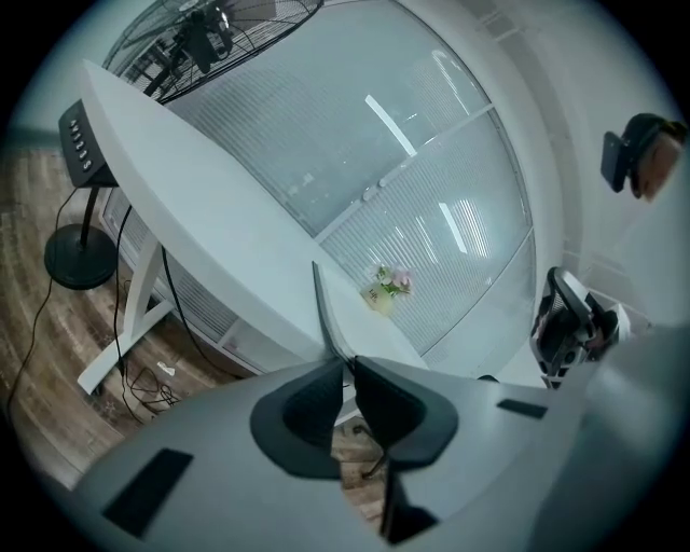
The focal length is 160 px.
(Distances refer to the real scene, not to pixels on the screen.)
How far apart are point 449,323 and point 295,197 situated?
3.934ft

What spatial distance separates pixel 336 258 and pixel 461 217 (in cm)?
74.5

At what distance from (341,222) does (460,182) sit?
0.716m

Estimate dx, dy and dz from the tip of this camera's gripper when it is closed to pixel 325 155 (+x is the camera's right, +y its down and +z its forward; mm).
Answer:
(-93, -550, 459)

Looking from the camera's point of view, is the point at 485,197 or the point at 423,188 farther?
the point at 485,197

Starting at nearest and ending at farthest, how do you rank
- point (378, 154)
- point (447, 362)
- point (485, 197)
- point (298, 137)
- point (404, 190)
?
point (298, 137)
point (378, 154)
point (404, 190)
point (485, 197)
point (447, 362)

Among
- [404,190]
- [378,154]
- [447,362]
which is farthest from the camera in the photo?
[447,362]

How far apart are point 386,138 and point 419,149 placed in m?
0.177

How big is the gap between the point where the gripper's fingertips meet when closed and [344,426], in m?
1.384

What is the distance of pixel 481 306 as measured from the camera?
1.028 m

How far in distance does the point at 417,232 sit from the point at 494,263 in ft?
2.446

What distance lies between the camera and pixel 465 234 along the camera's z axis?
814 millimetres

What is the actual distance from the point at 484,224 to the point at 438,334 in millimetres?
798

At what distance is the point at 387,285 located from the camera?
0.531 metres

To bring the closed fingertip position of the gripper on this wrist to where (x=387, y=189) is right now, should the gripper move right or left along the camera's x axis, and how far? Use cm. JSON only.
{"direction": "right", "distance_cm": 17.8}

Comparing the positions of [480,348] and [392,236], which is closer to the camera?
[392,236]

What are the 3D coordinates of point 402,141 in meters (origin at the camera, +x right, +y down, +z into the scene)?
(0.259, -0.622, 0.594)

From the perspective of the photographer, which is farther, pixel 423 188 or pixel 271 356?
pixel 271 356

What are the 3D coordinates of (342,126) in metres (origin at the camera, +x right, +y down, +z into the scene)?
(-0.015, -0.629, 0.533)

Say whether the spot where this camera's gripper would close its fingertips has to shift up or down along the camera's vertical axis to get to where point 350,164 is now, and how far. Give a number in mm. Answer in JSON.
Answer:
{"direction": "up", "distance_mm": 526}

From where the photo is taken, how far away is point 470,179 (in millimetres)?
713

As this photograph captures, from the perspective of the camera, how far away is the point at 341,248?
2.341 ft

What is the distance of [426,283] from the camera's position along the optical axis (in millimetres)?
857

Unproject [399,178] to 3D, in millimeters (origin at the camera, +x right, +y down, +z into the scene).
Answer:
(243, -451, 654)

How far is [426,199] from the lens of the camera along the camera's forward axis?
2.337 ft

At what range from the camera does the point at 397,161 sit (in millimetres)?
623

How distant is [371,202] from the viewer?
0.671 meters
